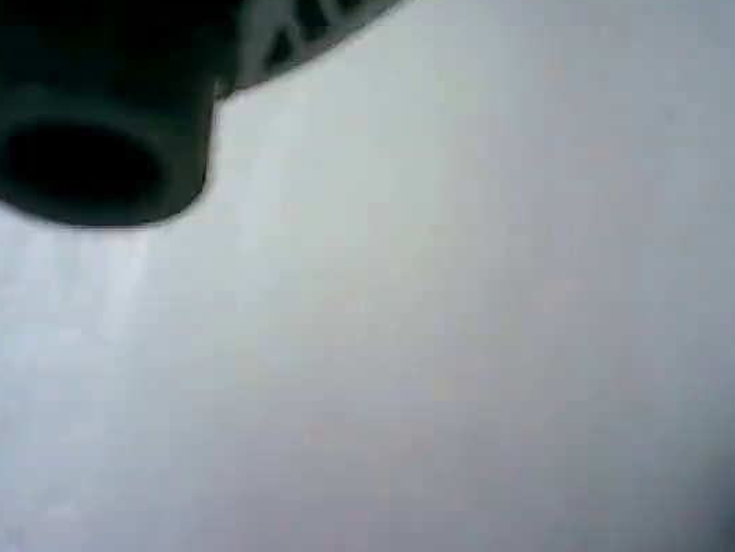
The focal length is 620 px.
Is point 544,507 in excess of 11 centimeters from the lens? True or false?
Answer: True
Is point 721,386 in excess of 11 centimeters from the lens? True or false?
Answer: True
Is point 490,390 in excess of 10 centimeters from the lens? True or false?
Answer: True
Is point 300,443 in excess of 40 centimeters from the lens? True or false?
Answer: False
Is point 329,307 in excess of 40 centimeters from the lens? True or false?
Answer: False
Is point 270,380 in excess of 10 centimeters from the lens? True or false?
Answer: True
